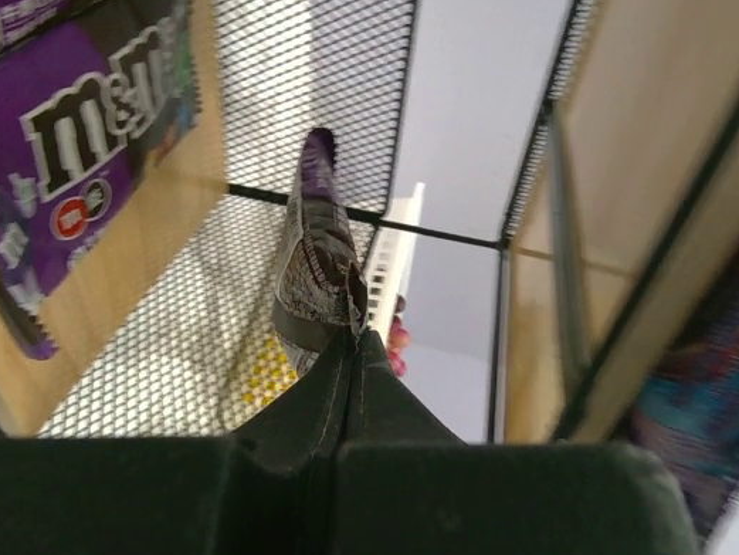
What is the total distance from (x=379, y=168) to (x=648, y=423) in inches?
7.38

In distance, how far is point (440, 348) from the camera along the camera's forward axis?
0.818m

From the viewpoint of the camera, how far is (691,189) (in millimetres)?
81

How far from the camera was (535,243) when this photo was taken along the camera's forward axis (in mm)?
212

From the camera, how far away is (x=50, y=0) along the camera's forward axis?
12.5cm

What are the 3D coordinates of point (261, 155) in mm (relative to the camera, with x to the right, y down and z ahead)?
(-71, -81, 369)

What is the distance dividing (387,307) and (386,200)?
12.8 cm

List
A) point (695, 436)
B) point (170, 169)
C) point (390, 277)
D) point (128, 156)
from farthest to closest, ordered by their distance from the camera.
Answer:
point (390, 277)
point (170, 169)
point (128, 156)
point (695, 436)

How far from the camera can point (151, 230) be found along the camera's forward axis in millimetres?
214

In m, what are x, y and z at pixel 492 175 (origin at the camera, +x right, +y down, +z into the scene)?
(0.112, -0.093, 0.504)

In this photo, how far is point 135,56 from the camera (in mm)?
154

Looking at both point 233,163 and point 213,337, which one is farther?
point 213,337

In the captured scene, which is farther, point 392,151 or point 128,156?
point 392,151

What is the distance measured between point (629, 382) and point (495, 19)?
0.342 metres

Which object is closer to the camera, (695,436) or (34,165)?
(695,436)

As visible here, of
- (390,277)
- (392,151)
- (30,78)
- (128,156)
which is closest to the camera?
(30,78)

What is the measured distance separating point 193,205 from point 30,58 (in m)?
0.125

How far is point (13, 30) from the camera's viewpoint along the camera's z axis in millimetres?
119

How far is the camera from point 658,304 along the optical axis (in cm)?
9.3

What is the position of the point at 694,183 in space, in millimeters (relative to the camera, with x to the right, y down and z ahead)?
(48, -14, 81)

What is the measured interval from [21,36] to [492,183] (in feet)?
1.428

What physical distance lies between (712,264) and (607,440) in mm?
50

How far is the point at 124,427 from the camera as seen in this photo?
265 millimetres
